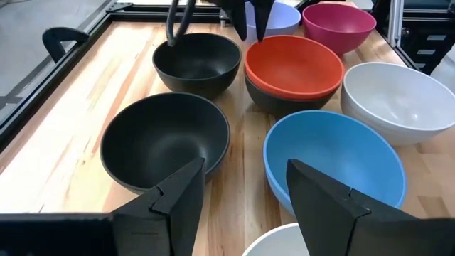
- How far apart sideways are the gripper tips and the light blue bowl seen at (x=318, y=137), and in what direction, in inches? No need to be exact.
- 4 inches to the right
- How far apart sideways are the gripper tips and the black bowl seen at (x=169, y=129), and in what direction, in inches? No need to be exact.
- 4 inches to the left
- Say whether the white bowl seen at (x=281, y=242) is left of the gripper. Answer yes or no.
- no
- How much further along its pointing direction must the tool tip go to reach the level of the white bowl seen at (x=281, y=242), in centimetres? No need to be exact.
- 6 centimetres
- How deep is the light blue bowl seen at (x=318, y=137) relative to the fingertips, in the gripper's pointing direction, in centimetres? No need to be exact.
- 20 centimetres
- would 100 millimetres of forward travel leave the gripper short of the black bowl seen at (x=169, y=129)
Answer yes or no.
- yes
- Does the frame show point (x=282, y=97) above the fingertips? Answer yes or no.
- yes
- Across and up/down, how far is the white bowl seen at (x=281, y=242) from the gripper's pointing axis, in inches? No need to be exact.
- 1 inch to the right / 4 inches down
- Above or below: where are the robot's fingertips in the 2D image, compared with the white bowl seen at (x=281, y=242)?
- above
